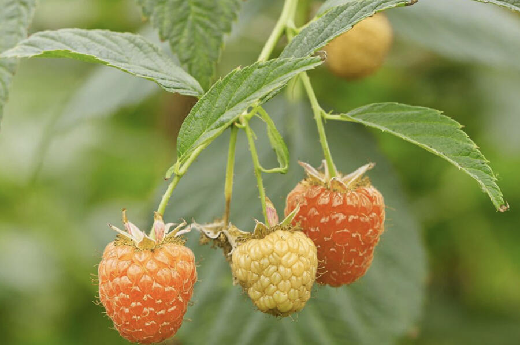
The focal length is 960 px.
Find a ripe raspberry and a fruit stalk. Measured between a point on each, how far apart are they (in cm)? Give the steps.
Ripe raspberry: pixel (340, 222), depth ≈ 19.6 cm
Fruit stalk: pixel (255, 165), depth ≈ 19.6 cm
Gap in the image plane ≈ 2.1 cm
Depth gap = 19.6 - 19.6 = 0.0 cm
Distance = √(gap in the image plane² + depth gap²) = √(2.1² + 0.0²) = 2.1 cm
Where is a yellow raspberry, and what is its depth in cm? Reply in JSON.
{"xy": [277, 271], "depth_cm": 18.6}
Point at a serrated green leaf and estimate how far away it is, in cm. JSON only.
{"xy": [430, 139], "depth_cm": 18.3}
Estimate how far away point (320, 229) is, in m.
0.197
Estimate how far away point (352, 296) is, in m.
0.258
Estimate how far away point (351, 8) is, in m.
0.176
